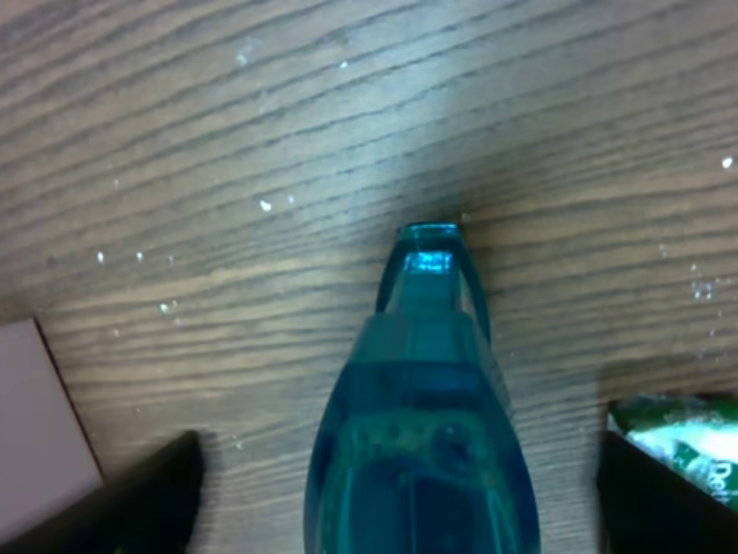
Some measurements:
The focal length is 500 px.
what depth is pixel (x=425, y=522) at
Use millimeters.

about 65mm

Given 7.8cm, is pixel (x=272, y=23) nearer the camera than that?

no

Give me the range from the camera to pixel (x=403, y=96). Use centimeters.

about 18.2cm

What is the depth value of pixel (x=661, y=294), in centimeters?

about 18.8cm

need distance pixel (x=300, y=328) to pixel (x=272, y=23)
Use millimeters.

about 117mm

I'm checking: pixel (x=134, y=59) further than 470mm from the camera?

no

